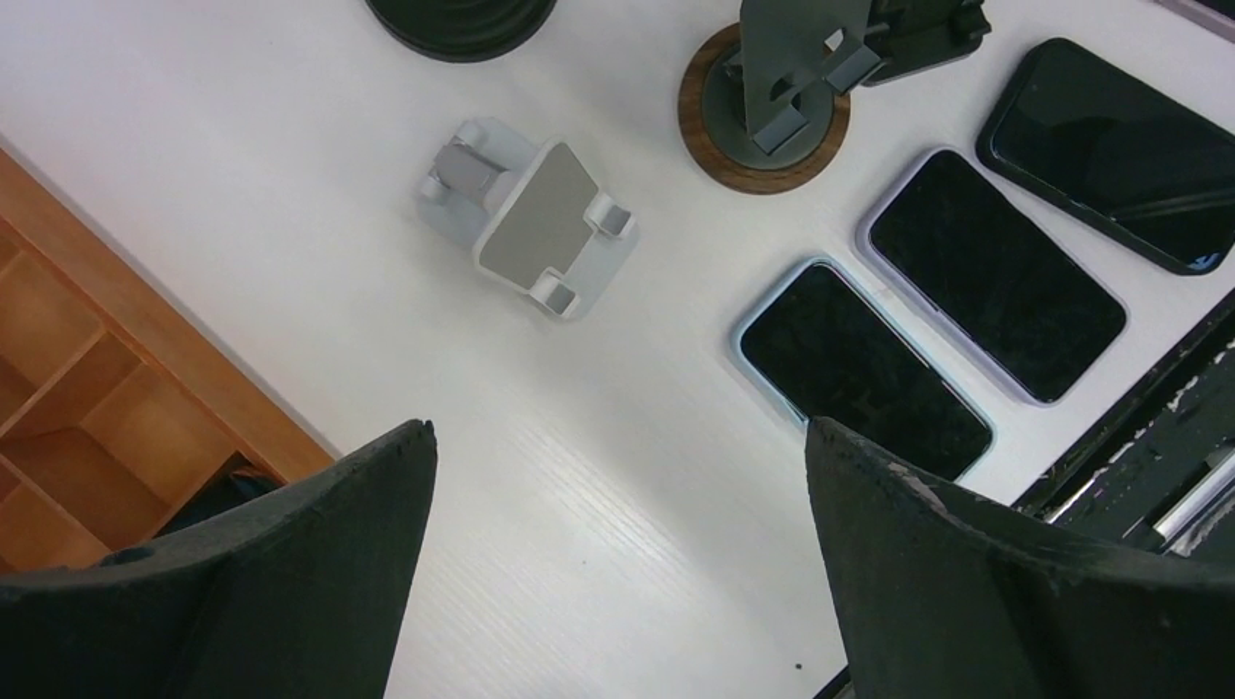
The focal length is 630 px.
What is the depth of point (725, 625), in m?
0.365
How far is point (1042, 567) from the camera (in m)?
0.065
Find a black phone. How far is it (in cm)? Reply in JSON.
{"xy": [988, 275], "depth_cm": 34.2}
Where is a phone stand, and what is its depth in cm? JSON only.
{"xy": [516, 203], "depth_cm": 24.6}
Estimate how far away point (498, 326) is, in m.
0.351
